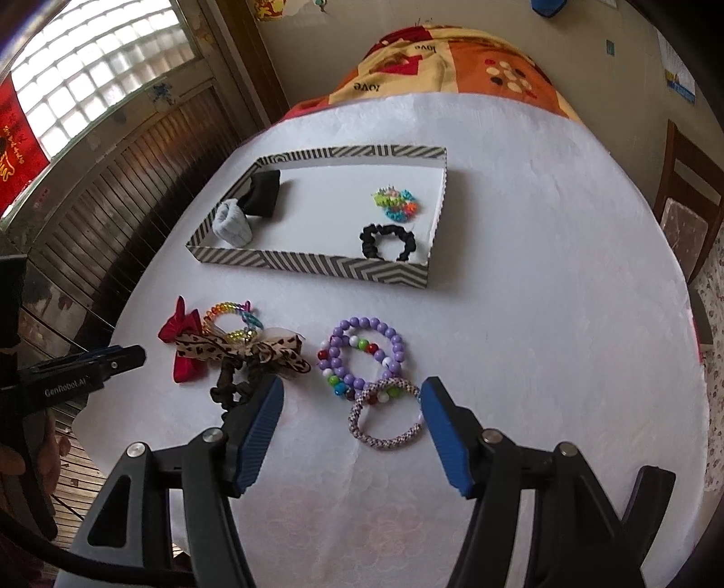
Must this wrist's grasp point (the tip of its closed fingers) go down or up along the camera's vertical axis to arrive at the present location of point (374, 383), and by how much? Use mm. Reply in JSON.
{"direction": "down", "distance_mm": 22}

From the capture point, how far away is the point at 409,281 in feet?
0.839

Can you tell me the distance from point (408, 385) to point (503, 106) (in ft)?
1.608

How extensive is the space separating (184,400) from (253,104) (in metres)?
0.852

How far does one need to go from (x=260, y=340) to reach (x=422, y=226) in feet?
0.710

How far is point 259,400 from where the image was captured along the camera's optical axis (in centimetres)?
9.5

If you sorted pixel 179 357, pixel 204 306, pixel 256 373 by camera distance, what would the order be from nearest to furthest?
pixel 256 373 < pixel 179 357 < pixel 204 306

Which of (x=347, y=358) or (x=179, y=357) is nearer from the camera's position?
(x=347, y=358)

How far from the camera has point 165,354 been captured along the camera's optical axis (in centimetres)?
29.3

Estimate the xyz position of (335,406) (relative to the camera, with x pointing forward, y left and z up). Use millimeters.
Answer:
(220, 12, -81)

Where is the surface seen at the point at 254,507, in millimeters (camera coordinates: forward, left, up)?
(184, 82, -172)

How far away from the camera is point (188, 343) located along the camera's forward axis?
0.234m

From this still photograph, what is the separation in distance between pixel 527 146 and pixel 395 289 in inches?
13.81

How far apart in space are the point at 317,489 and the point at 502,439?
172mm

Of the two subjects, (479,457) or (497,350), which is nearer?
(479,457)

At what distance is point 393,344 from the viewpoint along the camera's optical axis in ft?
0.760

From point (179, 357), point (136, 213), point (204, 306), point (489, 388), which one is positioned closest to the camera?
point (489, 388)

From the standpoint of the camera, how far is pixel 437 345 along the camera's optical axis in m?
0.228

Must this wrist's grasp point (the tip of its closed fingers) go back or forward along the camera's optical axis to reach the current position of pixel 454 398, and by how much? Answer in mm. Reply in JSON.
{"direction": "forward", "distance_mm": 73}

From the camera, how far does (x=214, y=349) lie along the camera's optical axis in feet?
0.807

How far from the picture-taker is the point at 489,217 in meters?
0.290

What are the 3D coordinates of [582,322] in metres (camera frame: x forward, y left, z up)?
(0.201, -0.228, -0.014)

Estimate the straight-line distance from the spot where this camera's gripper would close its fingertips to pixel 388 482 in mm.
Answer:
112

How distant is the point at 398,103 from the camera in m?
0.396

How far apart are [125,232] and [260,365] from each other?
0.487 meters

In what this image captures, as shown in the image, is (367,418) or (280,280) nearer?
(367,418)

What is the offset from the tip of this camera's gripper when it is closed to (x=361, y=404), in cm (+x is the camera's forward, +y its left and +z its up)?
(7.3, -0.8, -3.6)
